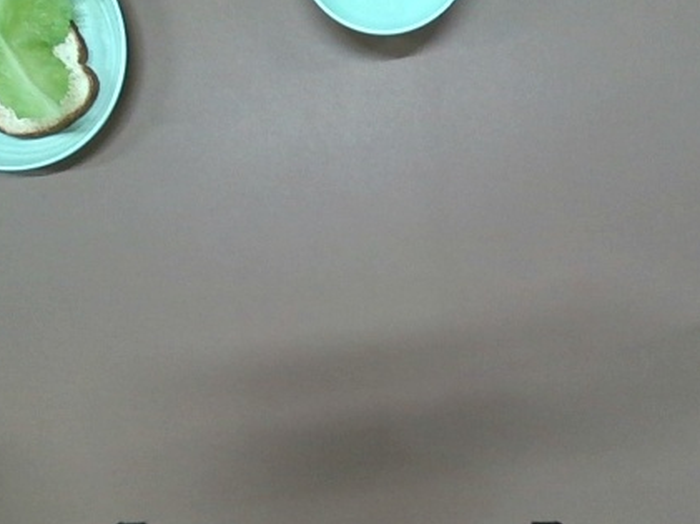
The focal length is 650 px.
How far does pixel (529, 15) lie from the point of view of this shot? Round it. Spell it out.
fifty-three centimetres
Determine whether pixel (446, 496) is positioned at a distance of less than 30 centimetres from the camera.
no
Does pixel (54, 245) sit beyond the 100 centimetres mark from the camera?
no
